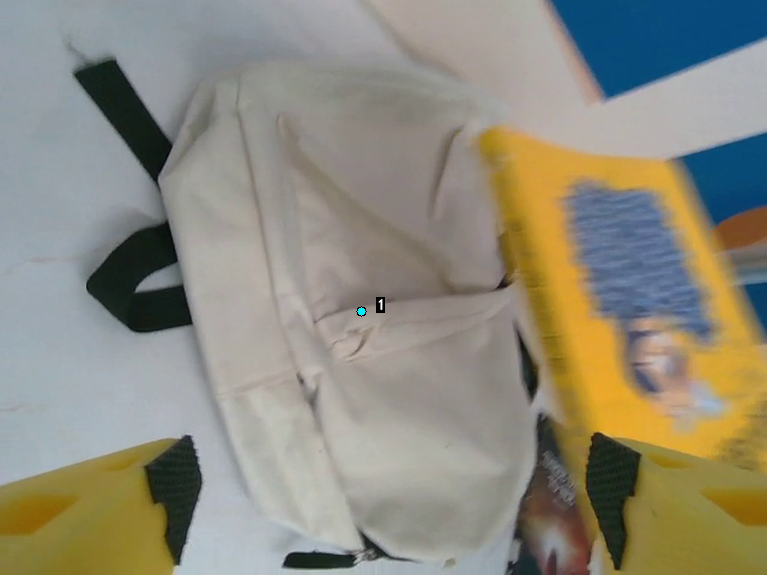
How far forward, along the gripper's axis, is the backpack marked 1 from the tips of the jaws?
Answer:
21.3 cm
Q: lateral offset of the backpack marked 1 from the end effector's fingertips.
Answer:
left: 2.0 cm
